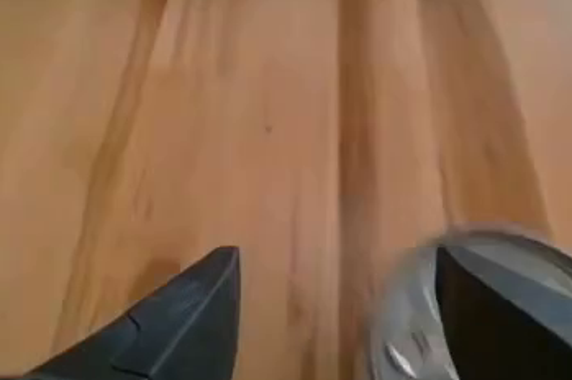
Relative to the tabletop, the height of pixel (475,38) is 0 millimetres.
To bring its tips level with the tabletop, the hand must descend 82 millimetres.
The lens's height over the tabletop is 182 millimetres.
